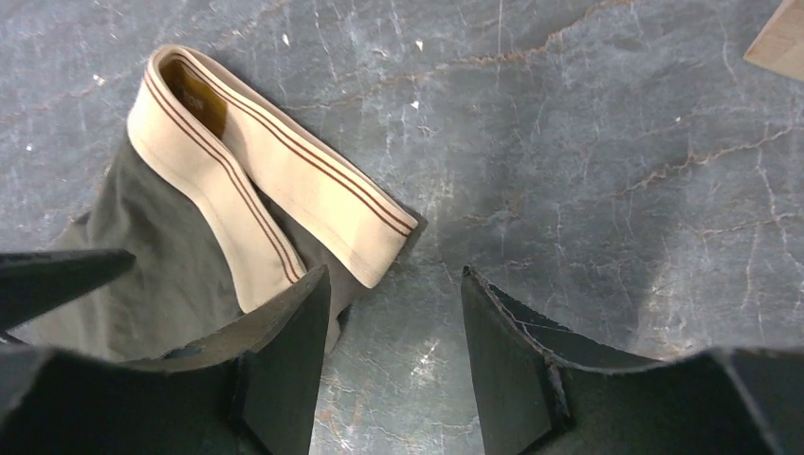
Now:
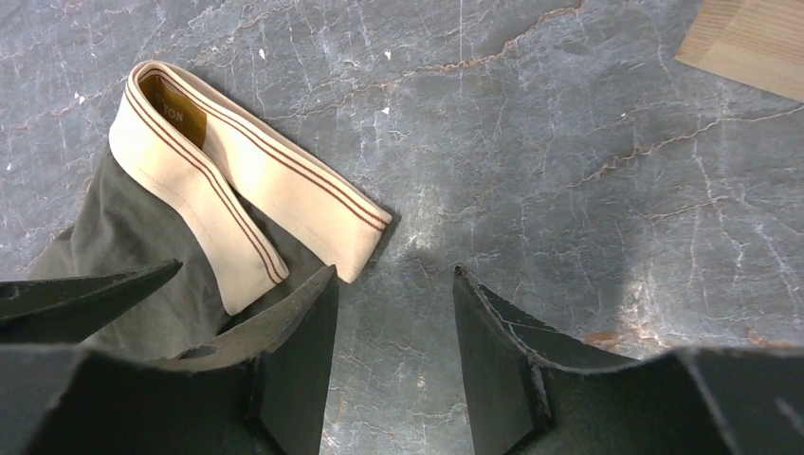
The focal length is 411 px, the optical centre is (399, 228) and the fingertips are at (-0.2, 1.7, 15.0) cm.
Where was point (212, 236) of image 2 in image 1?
[229, 230]
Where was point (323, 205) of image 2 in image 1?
[345, 204]
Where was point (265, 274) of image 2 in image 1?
[283, 273]
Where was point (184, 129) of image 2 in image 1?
[203, 118]
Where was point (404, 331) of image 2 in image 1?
[425, 337]
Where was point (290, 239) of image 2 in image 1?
[309, 238]
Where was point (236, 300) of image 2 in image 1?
[251, 297]
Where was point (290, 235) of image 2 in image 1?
[309, 234]
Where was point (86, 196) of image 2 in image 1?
[104, 182]
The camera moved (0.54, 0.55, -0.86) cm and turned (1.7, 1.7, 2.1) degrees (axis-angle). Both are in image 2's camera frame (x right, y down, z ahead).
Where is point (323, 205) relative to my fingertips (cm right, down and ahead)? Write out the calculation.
Same point in image 1: (345, 204)
Lens distortion: small, but the point shifts too little to triangulate reliably
Estimated depth ≈ 19.0 cm
Right of the camera = (x - centre x) * depth / focal length = (323 - 399) * 19.0 / 411 = -3.5 cm
Down from the camera = (y - centre y) * depth / focal length = (205 - 228) * 19.0 / 411 = -1.1 cm
Offset = (right, down, depth) - fingertips = (-3.5, -1.1, 19.0) - (-0.2, 1.7, 15.0) = (-3.3, -2.8, 4.0) cm
Between the fingers? no
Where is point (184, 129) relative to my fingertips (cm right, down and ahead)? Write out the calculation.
Same point in image 1: (203, 118)
Lens distortion: small
Without the rotation = (203, 118) rotated by (-1.7, -1.7, -2.1) degrees = (186, 137)
Disparity in y = 137 - 129 = 8 px, too small to triangulate
Estimated depth ≈ 21.6 cm
Right of the camera = (x - centre x) * depth / focal length = (184 - 399) * 21.6 / 411 = -11.3 cm
Down from the camera = (y - centre y) * depth / focal length = (129 - 228) * 21.6 / 411 = -5.2 cm
Offset = (right, down, depth) - fingertips = (-11.3, -5.2, 21.6) - (-0.2, 1.7, 15.0) = (-11.1, -6.9, 6.6) cm
Between the fingers? no
